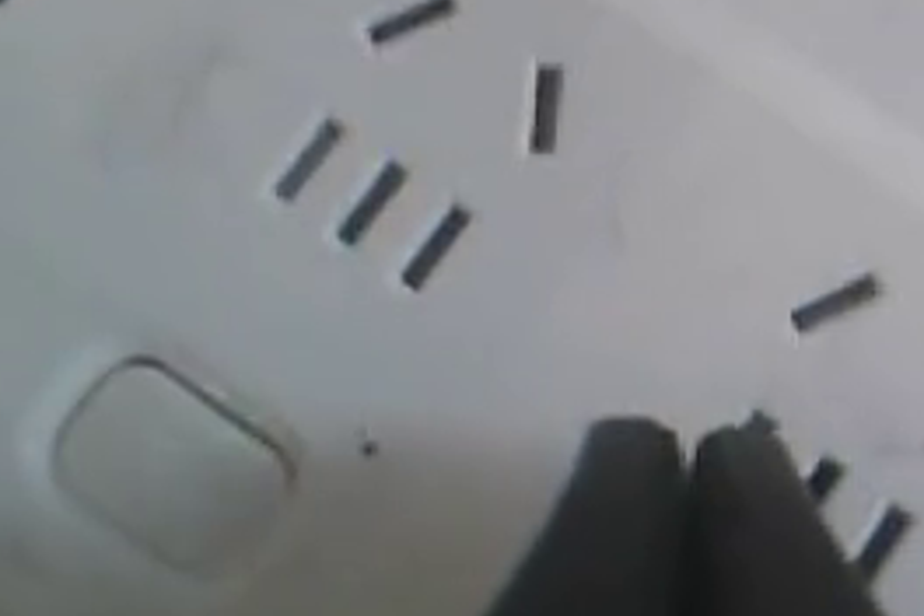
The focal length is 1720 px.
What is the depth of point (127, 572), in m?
0.151
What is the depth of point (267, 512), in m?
0.151
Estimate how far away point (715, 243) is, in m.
0.157
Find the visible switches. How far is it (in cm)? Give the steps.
Position in the image: (169, 460)
Opposite edges: (79, 403), (262, 531)
Apparent span = sqrt((262 - 79)^2 + (531 - 403)^2) = 223 px
True span: about 2.0 cm
Depth = focal length * true span / apparent span = 1720 * 2.0 / 223 = 15.4 cm
